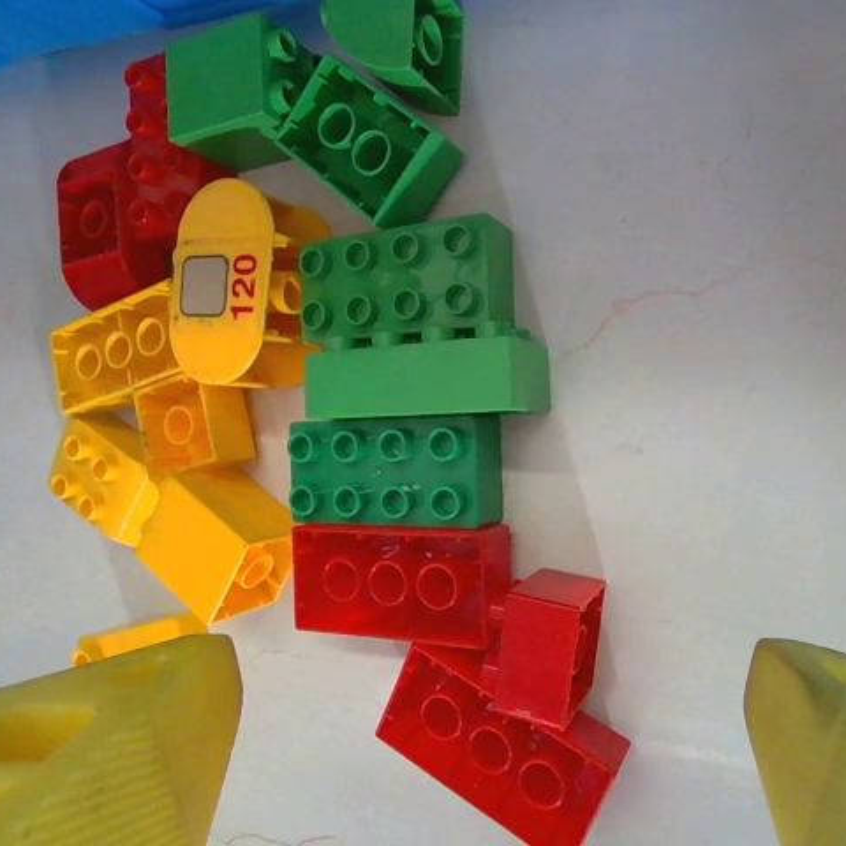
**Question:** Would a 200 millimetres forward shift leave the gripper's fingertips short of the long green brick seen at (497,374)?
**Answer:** no

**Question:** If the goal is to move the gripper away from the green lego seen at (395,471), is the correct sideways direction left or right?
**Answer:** right

